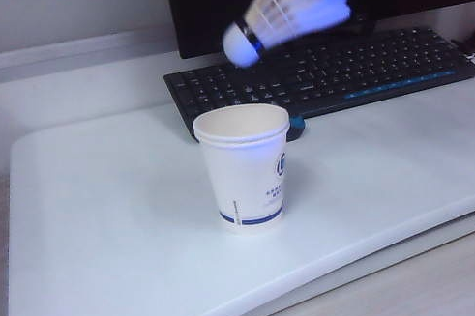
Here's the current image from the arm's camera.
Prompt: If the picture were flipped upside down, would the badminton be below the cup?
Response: Yes.

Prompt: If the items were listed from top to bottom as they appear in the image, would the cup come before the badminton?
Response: No.

